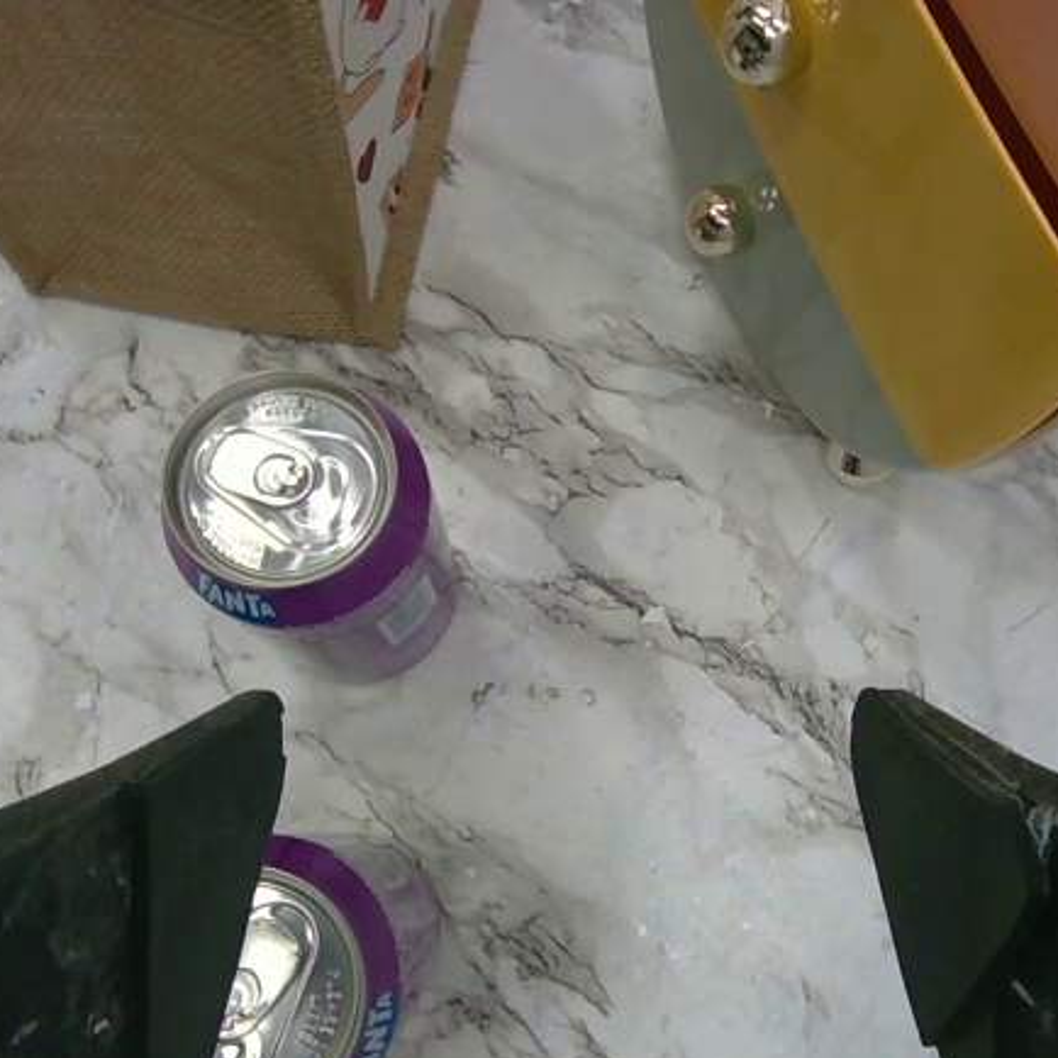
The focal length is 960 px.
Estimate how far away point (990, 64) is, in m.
0.188
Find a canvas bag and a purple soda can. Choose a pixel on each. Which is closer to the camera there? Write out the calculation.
Canvas bag: at (203, 159), depth: about 26.9 cm
Purple soda can: at (301, 510), depth: about 22.2 cm
Depths: 22.2 < 26.9
Closer to the camera: purple soda can
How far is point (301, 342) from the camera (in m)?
0.352
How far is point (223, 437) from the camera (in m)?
0.226
